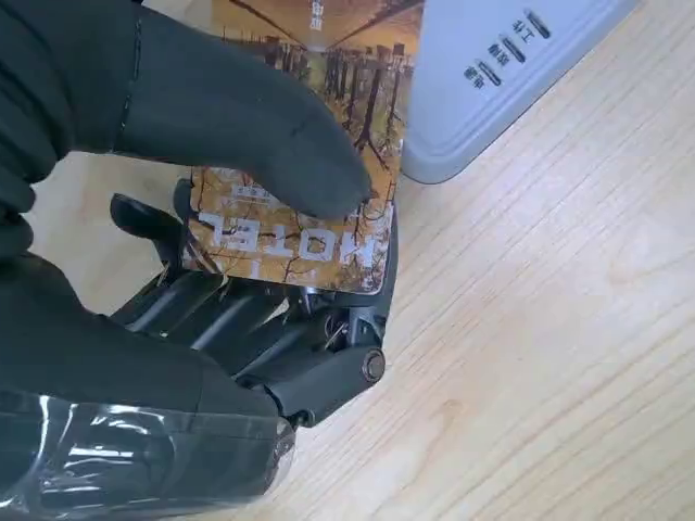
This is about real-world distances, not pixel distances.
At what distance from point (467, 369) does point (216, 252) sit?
100mm

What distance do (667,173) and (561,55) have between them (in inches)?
2.57

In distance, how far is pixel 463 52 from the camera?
11.6cm

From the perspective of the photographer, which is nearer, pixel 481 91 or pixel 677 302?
pixel 481 91

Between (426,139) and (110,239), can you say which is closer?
(426,139)

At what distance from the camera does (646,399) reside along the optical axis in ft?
0.566

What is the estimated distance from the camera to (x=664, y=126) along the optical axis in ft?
0.475

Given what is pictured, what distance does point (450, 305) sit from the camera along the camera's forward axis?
162 millimetres

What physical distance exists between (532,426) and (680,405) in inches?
2.19

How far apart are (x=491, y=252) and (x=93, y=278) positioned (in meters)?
0.139

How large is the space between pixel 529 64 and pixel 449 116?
0.022 m

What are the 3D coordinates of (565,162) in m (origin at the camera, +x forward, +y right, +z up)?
(0.148, 0.069, 0.031)

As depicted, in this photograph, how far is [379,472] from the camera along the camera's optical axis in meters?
0.182

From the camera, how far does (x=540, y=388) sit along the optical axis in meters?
0.171

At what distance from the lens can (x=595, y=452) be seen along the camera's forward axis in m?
0.179

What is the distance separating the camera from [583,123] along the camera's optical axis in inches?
5.70

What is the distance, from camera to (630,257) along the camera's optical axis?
15.7 cm

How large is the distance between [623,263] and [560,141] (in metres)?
0.048

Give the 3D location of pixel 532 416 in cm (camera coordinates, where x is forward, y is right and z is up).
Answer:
(17.5, 7.0, -5.9)

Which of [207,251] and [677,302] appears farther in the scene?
[677,302]

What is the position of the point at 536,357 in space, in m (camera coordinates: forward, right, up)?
(0.168, 0.068, -0.035)
